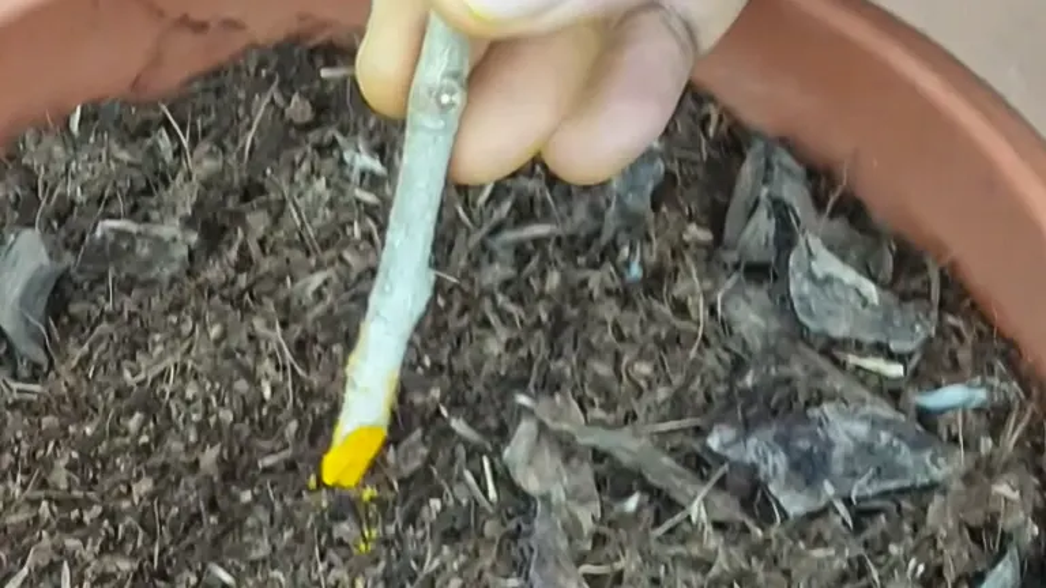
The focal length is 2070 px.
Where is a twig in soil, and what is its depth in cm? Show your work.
Position in the image: (401, 260)
Endpoints: (347, 485), (454, 31)
Apparent span = sqrt((454 - 347)^2 + (485 - 31)^2) = 466 px
Real span ≈ 7.6 cm
Distance = focal length * real span / apparent span = 2070 * 7.6 / 466 = 33.8 cm
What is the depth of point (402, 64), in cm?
33.3
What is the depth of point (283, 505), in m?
0.362
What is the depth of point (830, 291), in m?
0.384
